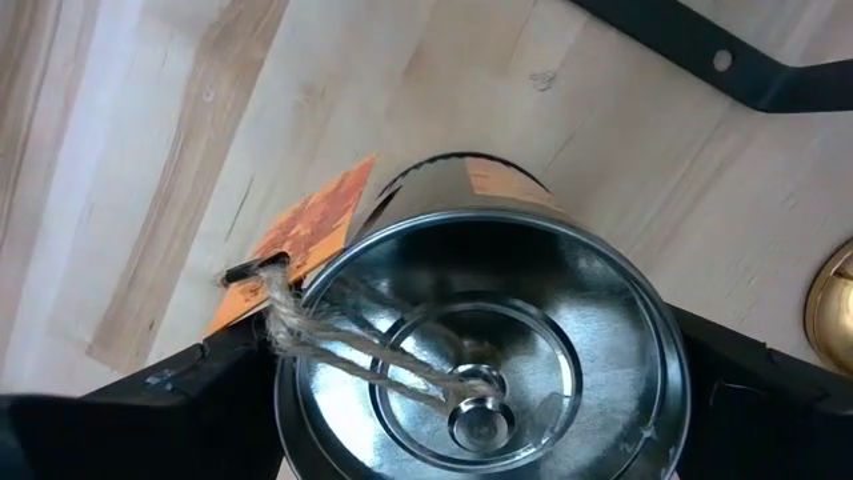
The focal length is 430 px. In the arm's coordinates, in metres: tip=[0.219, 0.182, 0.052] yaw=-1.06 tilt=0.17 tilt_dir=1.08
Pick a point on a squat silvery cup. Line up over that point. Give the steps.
Squat silvery cup: pixel (481, 360)
Spot straight below the gripper: (469, 320)
Error right in the picture ≈ 0.002 m
Error up in the picture ≈ 0.003 m
Picture right, in the arm's axes = (cos(yaw), sin(yaw)) = (cos(-1.06), sin(-1.06)) = (0.489, -0.872)
Picture up, in the arm's axes = (-sin(yaw), cos(yaw)) = (0.872, 0.489)
Move = error right * picture right + error up * picture up = 0.002 * (0.489, -0.872) + 0.003 * (0.872, 0.489) = (0.004, 0.000) m
Target = tip + move = (0.219, 0.182) + (0.004, 0.000) = (0.223, 0.182) m
Length of the move = sqrt(0.004^2 + 0.000^2) = 0.004 m
Lined up before the move (within 0.02 m)? 0.004 < 0.02, so yes
